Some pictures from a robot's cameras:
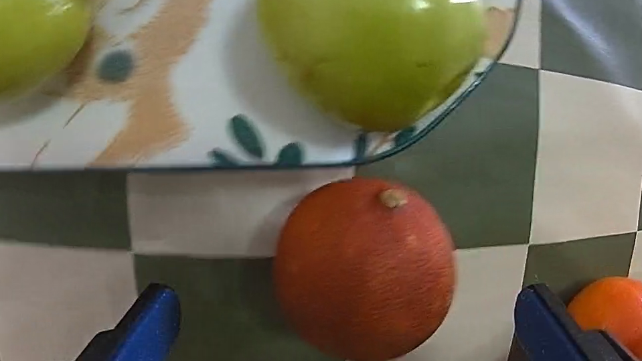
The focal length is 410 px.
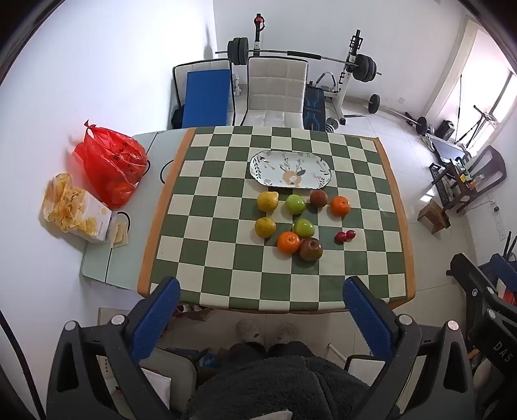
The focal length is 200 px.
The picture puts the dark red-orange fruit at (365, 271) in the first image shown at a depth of 9.5 centimetres.
